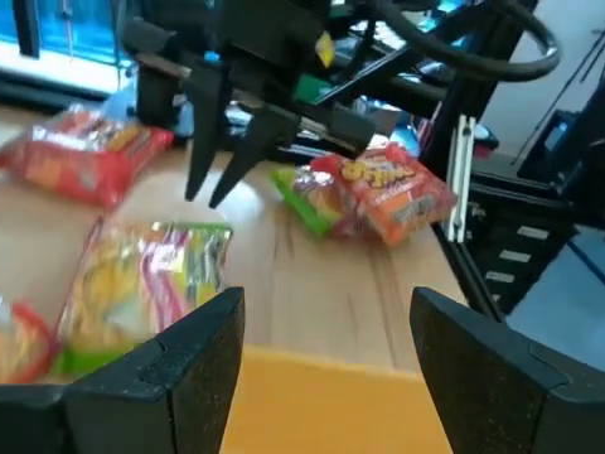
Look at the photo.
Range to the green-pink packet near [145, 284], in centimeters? 25.9 centimeters
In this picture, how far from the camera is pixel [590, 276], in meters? 2.077 meters
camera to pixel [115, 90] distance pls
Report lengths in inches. 20.7 inches
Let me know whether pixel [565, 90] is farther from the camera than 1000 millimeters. Yes
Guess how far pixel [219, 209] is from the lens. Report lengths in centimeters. 41.4 centimeters
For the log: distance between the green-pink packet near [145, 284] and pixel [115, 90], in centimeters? 37.4 centimeters
